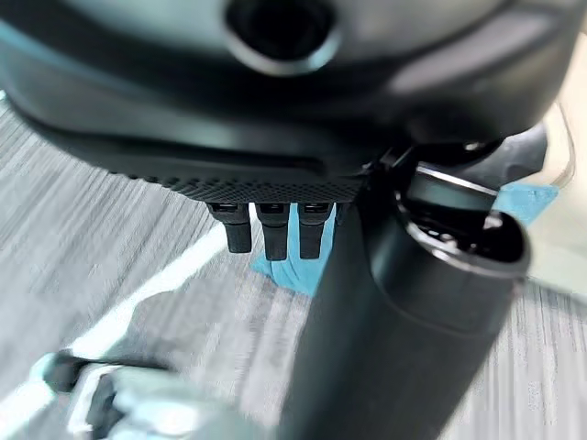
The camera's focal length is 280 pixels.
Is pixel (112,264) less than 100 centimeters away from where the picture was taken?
Yes

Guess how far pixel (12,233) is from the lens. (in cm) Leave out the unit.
53.8

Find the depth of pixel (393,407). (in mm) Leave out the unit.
66

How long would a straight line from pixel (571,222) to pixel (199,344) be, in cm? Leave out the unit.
81.7

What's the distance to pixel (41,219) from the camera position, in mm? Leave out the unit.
558

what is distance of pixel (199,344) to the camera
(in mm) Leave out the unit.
564

